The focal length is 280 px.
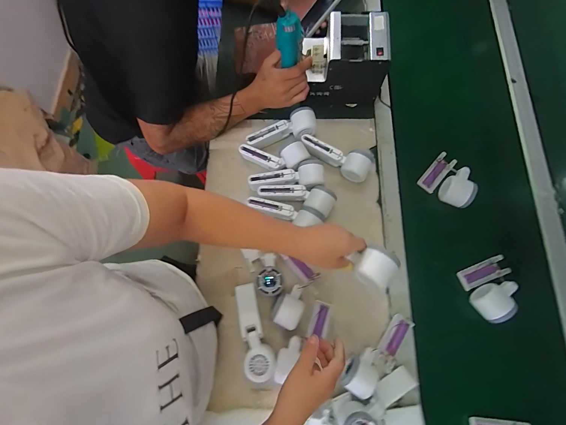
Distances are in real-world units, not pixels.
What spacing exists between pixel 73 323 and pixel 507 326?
931 mm

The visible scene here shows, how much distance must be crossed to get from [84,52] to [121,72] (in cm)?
7.6

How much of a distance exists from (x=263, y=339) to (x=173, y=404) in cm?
31.5

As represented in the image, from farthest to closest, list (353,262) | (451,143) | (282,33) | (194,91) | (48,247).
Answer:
(451,143)
(194,91)
(282,33)
(353,262)
(48,247)

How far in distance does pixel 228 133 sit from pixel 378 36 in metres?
0.39

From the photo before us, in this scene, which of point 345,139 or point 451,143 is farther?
point 451,143

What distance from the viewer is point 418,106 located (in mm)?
986

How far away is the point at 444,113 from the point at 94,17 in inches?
40.45

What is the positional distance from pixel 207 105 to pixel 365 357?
61.9 cm

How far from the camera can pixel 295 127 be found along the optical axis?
642mm

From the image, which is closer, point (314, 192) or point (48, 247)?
point (48, 247)

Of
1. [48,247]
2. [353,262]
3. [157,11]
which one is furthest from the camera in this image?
[157,11]

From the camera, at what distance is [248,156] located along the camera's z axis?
0.63m

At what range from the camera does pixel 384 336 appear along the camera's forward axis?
1.778ft

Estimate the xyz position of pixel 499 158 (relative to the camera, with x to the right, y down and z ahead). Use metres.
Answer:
(0.736, -0.182, 0.940)

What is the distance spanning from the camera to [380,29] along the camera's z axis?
1.894 ft

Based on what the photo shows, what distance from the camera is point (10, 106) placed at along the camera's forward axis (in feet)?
3.72

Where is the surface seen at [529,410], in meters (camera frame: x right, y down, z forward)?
(0.522, 0.418, 0.586)

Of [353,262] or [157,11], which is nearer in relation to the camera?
[353,262]

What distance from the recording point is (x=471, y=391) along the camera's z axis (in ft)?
2.16

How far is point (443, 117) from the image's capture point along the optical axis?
97.4 cm

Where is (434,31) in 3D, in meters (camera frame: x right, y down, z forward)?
(0.481, -0.574, 0.879)

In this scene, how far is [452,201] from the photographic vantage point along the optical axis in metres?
0.60
